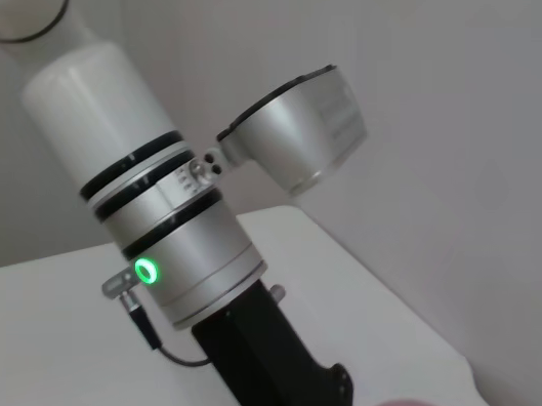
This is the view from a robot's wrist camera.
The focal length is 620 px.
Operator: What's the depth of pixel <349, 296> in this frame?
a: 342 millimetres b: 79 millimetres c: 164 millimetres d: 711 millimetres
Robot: d
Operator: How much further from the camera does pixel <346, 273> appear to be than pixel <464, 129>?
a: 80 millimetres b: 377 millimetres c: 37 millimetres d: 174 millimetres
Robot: d
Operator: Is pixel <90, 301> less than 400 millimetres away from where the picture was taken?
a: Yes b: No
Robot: b
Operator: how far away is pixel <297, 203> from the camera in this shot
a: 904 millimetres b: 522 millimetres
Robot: a
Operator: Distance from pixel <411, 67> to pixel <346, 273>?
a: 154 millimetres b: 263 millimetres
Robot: b
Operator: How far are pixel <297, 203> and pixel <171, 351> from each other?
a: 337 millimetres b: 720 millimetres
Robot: a
